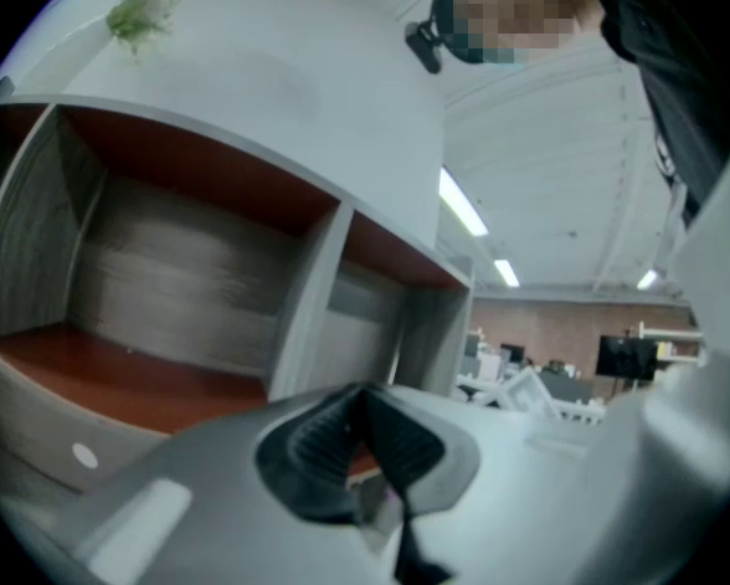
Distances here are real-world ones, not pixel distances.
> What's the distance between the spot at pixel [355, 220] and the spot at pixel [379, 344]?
9.9 inches.
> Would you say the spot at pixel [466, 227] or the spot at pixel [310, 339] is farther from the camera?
The spot at pixel [466, 227].
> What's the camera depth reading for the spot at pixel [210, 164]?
4.3 inches.
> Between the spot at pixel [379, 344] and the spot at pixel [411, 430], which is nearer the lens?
The spot at pixel [411, 430].
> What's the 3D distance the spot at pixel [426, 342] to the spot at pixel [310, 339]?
10.0 inches.
